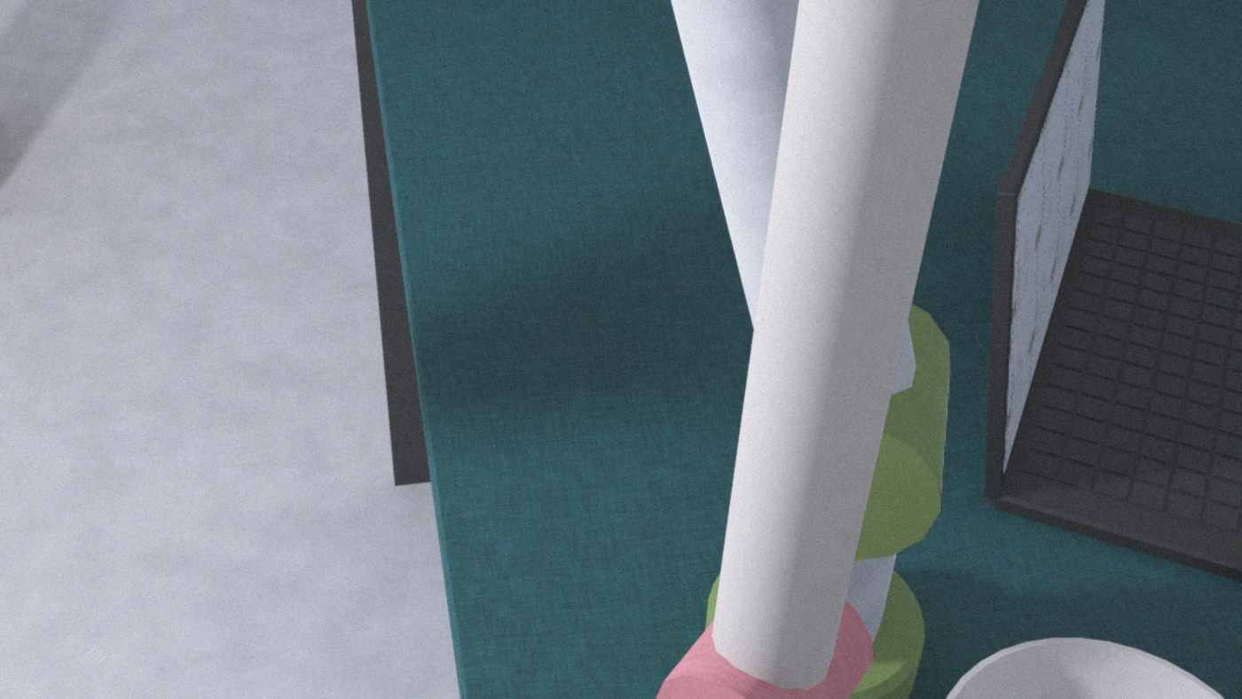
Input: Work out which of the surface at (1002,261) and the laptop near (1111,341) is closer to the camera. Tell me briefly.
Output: Should be the surface at (1002,261).
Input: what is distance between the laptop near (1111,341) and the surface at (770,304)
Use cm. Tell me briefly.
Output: Roughly 56.9 cm.
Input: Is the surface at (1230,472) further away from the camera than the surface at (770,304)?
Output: yes
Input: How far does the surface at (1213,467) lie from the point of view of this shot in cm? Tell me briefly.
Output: 84.3 cm, roughly.
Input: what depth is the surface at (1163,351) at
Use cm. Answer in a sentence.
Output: The surface at (1163,351) sits about 91.6 cm away.
